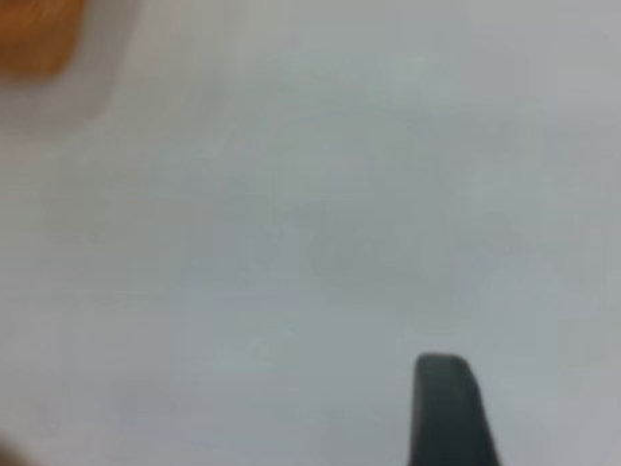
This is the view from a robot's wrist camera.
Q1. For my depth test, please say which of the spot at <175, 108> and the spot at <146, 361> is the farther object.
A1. The spot at <175, 108>

